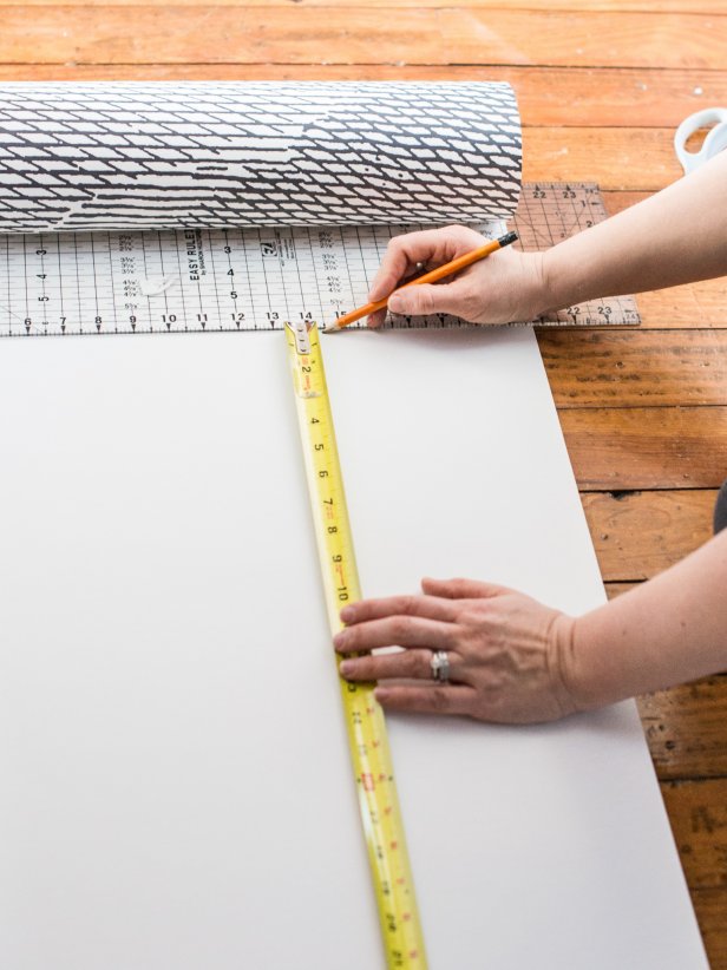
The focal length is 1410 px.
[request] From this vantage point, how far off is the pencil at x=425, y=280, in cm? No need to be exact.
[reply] 101 cm
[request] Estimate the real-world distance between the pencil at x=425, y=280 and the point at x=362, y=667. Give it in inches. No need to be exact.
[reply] 12 in
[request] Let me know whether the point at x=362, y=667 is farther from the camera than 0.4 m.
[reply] Yes
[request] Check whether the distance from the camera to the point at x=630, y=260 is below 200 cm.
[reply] Yes
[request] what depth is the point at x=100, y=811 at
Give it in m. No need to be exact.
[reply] 0.86 m
